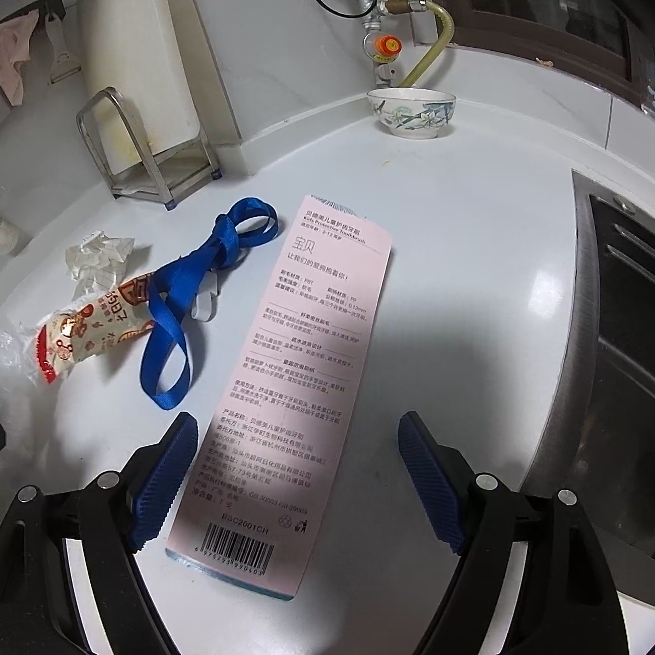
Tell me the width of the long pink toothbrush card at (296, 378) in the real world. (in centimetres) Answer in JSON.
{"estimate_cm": 5.5}

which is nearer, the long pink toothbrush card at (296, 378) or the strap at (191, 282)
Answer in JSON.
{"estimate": "long pink toothbrush card"}

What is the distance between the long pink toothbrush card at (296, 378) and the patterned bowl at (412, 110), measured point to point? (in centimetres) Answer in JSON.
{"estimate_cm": 34.3}

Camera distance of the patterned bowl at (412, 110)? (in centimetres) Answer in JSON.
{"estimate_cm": 26.6}

